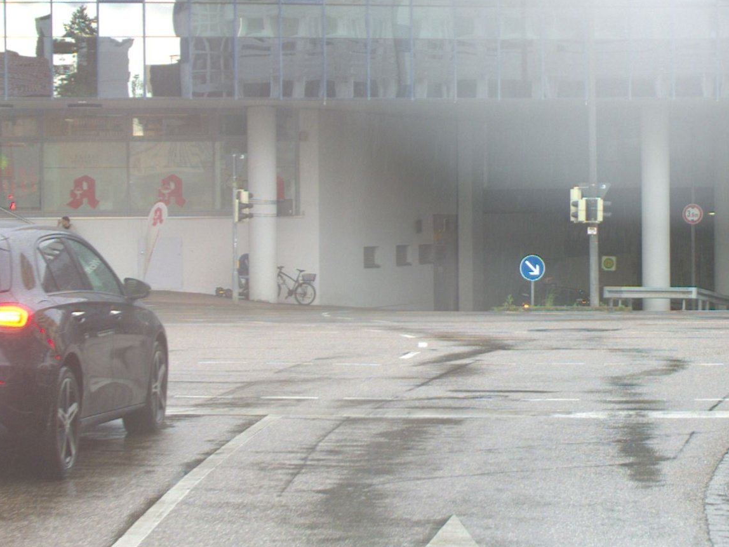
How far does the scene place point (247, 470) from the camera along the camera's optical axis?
12840 mm

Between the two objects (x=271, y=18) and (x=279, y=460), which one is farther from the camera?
(x=271, y=18)

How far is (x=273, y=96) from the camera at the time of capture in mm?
57842

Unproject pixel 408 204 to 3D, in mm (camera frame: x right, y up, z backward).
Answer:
(1389, 2147, -68053)

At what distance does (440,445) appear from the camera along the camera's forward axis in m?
14.1

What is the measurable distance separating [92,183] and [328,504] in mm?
51405

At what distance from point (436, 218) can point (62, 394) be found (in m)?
58.3

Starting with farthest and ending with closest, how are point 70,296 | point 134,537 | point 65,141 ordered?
1. point 65,141
2. point 70,296
3. point 134,537

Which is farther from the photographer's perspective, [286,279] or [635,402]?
[286,279]

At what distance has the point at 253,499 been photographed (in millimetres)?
11607

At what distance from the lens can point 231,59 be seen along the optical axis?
57567 millimetres

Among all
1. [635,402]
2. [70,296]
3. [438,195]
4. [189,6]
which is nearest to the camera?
[70,296]

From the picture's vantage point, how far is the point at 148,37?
188 ft

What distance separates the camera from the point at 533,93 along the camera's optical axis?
5905cm

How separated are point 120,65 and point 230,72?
2.88 metres

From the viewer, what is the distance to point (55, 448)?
12.0 m

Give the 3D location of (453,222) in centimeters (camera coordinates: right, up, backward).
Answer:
(290, 165, -7147)

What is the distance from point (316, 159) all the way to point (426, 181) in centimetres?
706

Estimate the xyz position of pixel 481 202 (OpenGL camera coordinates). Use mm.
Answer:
(3922, 2368, -73068)

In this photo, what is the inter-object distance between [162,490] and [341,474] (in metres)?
1.26

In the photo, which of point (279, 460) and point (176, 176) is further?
point (176, 176)

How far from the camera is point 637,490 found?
12.5 m

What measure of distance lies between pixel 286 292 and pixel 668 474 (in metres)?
48.5
